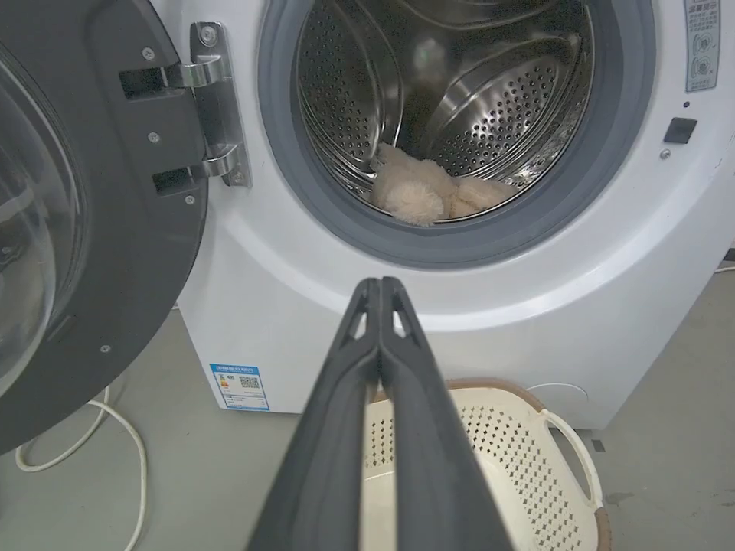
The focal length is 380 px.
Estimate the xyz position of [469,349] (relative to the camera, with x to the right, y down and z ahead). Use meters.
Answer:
(0.131, 0.096, 0.478)

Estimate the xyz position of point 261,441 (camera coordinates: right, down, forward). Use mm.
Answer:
(-168, 263, 606)

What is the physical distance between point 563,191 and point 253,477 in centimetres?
56.9

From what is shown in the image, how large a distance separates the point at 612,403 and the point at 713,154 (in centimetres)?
37.4

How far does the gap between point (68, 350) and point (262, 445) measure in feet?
1.164

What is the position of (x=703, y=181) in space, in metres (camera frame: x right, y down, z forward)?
(0.315, -0.088, 0.319)

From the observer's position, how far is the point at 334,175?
453 mm

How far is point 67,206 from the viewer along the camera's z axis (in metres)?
0.281

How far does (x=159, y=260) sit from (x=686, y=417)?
0.837 meters

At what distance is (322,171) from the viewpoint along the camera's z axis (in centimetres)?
41.5

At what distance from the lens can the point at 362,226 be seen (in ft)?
1.367

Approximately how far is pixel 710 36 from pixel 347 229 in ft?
1.186

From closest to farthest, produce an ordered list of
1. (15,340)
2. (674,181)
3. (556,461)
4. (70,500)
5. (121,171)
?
1. (15,340)
2. (121,171)
3. (674,181)
4. (556,461)
5. (70,500)

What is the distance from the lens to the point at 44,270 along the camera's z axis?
23.1cm

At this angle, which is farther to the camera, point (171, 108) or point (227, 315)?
point (227, 315)

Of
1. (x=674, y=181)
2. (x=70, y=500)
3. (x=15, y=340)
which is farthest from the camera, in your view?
(x=70, y=500)

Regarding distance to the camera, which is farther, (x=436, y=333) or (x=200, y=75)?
(x=436, y=333)

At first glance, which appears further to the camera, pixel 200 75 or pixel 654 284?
pixel 654 284

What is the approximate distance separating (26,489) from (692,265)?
0.924m

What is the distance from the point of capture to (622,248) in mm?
383

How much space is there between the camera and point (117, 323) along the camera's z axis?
1.126 feet

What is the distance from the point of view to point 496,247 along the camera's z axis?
406 mm

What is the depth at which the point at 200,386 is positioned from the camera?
2.256ft
